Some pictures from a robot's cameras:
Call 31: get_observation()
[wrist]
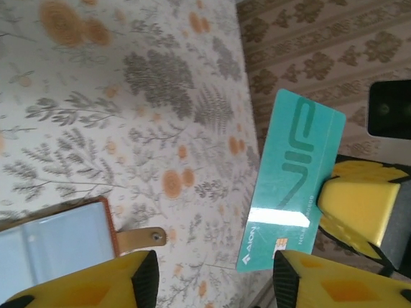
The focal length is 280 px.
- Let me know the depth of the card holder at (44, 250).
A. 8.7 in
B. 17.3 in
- A
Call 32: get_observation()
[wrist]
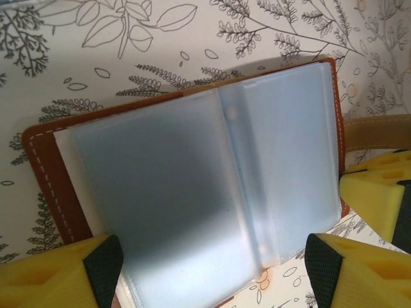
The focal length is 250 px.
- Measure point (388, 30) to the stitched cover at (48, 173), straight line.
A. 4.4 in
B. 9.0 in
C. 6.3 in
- B
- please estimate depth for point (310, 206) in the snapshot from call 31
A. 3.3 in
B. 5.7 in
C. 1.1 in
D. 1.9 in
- B
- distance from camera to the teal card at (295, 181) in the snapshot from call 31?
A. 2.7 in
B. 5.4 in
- B
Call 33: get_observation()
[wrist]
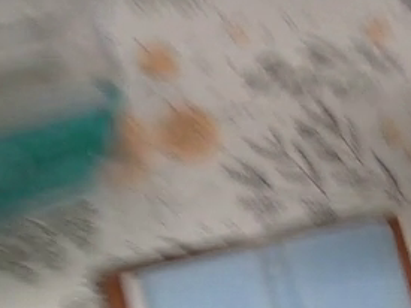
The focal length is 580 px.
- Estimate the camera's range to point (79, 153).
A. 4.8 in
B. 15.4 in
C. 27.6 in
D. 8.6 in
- D
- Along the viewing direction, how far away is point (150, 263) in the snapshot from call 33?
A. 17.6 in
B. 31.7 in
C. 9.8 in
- C
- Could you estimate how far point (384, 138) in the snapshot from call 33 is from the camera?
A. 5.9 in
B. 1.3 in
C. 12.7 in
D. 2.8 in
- C
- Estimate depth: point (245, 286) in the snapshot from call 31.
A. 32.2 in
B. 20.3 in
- B
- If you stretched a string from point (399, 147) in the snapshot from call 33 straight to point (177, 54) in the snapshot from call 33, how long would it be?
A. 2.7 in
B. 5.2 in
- B
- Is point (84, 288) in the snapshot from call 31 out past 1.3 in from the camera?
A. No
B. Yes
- B
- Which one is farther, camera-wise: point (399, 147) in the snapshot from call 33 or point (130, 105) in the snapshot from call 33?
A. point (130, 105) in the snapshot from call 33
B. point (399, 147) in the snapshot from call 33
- B
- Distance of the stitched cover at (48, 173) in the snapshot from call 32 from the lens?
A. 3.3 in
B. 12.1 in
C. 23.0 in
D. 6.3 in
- A
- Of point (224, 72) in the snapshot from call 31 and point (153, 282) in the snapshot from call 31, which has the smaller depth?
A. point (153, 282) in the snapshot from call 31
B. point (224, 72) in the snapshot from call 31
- A
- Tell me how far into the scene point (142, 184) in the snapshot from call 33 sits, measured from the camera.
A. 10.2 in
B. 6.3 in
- A
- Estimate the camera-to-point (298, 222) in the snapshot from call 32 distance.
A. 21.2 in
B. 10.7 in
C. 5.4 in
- C
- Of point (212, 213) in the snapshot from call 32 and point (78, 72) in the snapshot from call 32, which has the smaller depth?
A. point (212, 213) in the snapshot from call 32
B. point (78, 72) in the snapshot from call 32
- B
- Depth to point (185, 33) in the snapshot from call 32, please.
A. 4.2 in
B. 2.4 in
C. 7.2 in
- A
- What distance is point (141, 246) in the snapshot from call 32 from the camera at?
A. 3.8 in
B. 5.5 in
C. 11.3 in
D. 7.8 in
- A
